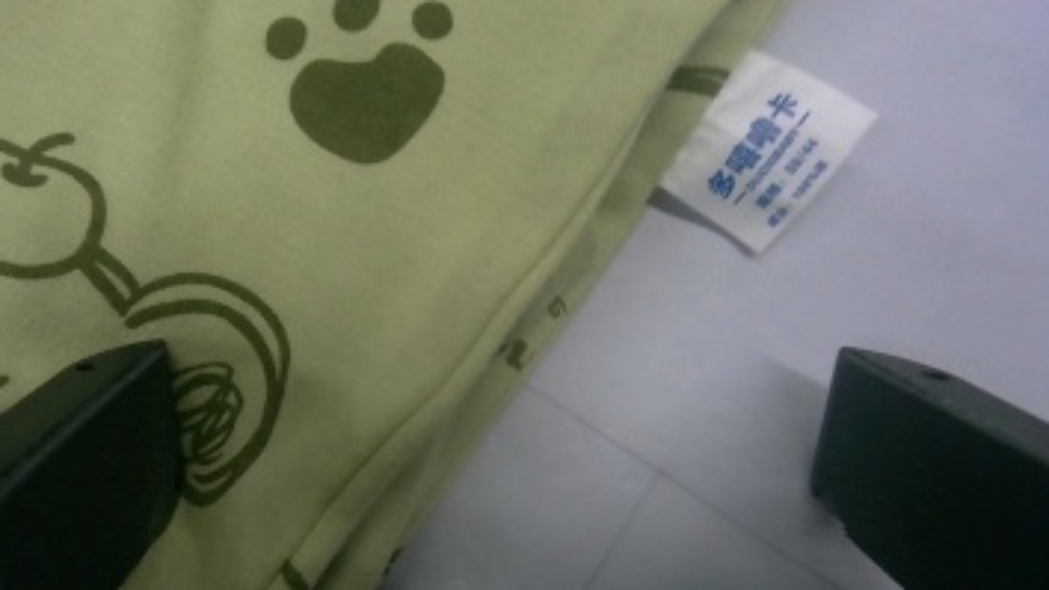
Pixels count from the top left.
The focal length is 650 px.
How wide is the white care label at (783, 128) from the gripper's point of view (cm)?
It's about 2.1 centimeters across.
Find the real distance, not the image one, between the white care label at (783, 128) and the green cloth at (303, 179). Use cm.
Straight line: 7.4 centimeters.
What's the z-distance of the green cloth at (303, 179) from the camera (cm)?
Depth: 8.9 centimeters.
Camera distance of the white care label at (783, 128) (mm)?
I'd estimate 100 millimeters.
